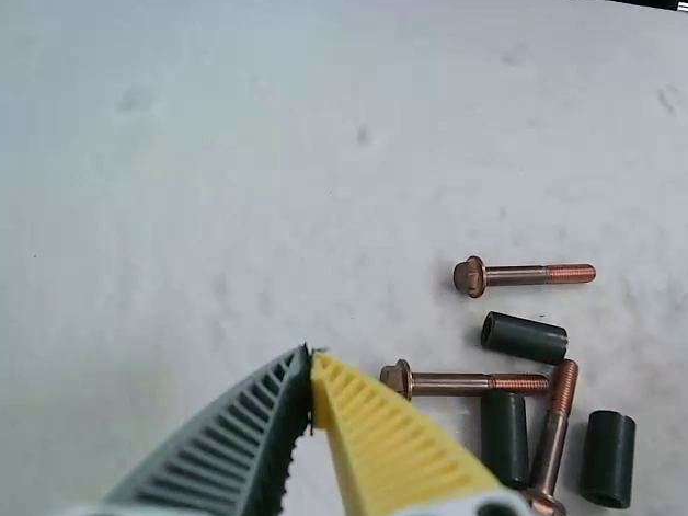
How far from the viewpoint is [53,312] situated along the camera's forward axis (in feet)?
0.799

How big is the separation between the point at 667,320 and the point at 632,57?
0.237 m

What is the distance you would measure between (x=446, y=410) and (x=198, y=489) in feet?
0.542

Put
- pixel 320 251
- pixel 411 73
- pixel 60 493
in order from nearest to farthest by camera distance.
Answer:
1. pixel 60 493
2. pixel 320 251
3. pixel 411 73

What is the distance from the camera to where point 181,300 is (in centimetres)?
25.3

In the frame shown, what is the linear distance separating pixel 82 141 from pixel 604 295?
0.319 metres

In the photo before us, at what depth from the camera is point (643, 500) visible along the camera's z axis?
207mm

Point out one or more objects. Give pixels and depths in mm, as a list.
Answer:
- counter (211, 160): 308 mm

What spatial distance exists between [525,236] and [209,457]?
23.7 cm

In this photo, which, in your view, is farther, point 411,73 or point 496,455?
point 411,73

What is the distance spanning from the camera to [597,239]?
0.282 m

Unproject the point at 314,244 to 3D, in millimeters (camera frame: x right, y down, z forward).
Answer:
(-16, -7, 273)

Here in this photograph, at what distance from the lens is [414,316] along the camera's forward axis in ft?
0.821

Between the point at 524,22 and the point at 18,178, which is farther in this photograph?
the point at 524,22

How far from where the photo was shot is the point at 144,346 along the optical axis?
236mm

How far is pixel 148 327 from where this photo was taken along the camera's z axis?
242 millimetres

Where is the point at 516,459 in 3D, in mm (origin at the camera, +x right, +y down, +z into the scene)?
(71, 83, 204)

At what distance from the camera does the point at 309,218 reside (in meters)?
0.284
